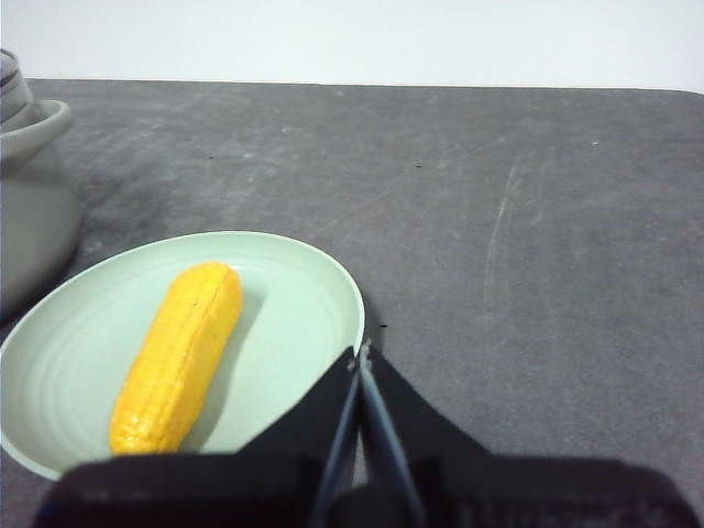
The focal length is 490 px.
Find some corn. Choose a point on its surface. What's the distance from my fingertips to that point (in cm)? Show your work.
Where the fingertips would meet: at (360, 358), depth: about 13.4 cm
Corn: at (162, 396), depth: about 22.9 cm
Forward = object depth - fingertip depth = 22.9 - 13.4 = 9.5 cm
Right of the fingertips: about -9.1 cm
Down from the fingertips: about 3.6 cm
Distance = sqrt(forward^2 + right^2 + down^2) = sqrt(9.5^2 + (-9.1)^2 + 3.6^2) = 13.6 cm
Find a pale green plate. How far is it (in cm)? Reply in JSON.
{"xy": [67, 358], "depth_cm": 29.1}
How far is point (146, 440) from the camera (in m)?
0.22
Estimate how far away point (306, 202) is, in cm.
45.5
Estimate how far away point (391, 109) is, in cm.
66.2
